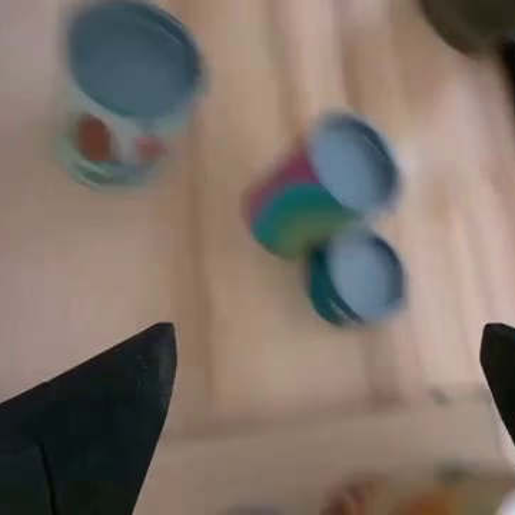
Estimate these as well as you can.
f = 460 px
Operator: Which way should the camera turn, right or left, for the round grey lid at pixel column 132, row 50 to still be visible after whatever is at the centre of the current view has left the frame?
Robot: Left
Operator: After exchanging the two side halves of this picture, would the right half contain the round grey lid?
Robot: Yes
